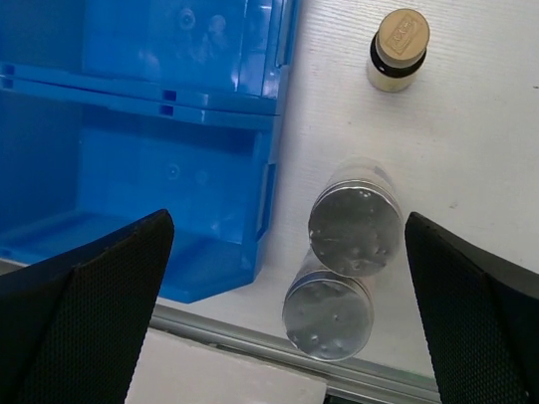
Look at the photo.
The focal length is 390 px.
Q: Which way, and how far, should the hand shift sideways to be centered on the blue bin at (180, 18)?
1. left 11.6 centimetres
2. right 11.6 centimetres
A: 1.
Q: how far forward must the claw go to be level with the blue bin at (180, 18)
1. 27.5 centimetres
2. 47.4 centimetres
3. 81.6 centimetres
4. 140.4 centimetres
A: 1.
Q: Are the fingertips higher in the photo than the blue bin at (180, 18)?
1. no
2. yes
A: 1.
